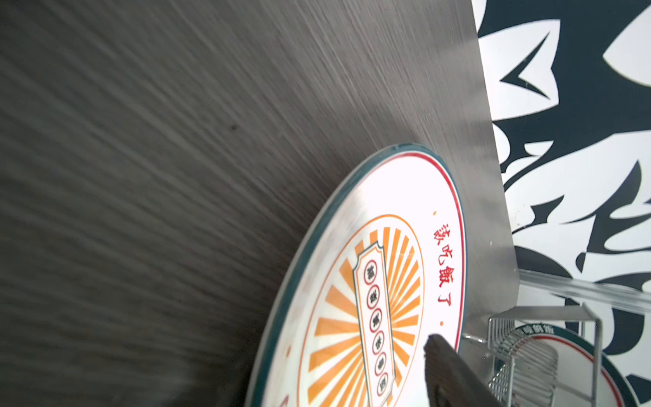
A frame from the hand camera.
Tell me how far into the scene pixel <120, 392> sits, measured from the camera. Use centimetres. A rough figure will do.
7

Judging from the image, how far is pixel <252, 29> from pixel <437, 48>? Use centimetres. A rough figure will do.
17

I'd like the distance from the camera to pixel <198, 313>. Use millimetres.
84

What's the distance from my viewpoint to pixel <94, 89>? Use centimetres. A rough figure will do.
6

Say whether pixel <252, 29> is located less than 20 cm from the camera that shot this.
Yes.

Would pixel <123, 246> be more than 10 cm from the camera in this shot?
No.

